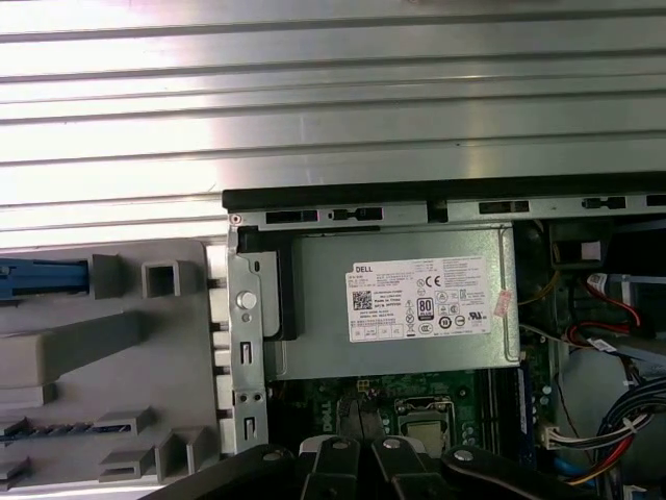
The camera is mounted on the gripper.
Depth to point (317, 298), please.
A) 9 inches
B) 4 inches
A
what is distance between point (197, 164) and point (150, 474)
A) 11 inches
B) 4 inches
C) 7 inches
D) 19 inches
A
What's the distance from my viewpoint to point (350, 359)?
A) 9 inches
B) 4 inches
A
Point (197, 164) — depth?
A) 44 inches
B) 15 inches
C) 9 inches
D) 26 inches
B
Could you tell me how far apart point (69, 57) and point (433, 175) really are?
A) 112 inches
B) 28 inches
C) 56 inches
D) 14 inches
D
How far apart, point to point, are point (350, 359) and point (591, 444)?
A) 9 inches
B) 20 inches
A
